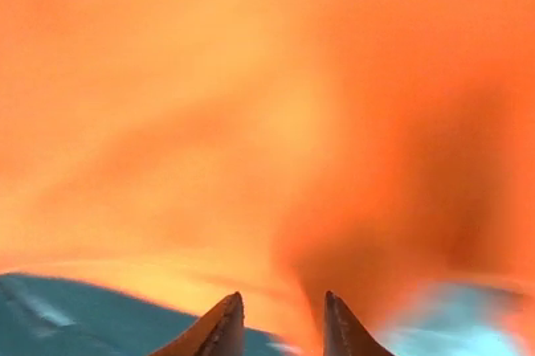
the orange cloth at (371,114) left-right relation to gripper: right
